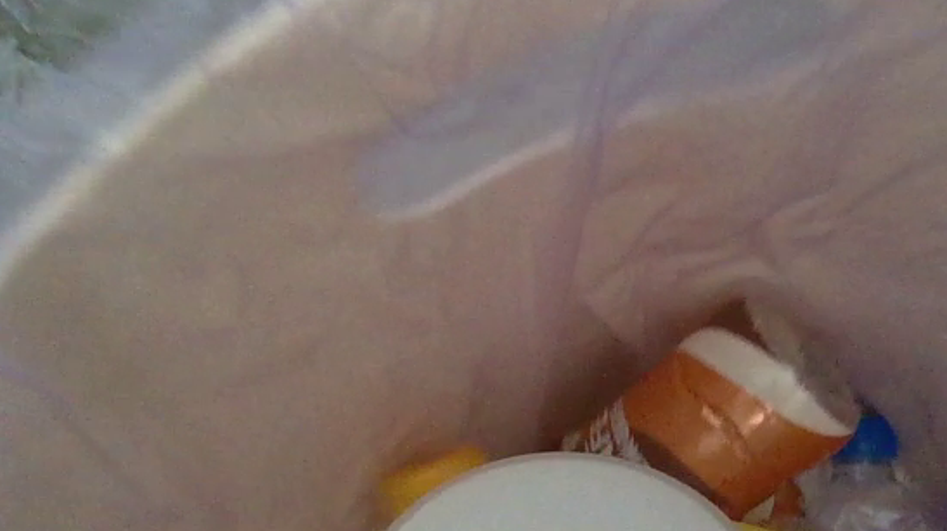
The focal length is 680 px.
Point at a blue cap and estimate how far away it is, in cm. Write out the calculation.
Location: (873, 445)
Edge pixels: (865, 415), (865, 462)
Apparent size = 462 - 415 = 47 px
Real size: about 2.0 cm
Distance from the camera = focal length * real size / apparent size = 680 * 2.0 / 47 = 28.9 cm
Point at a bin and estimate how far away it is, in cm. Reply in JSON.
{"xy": [435, 154], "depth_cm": 11.8}
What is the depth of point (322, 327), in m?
0.134
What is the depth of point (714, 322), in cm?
22.5
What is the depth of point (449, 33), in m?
0.097
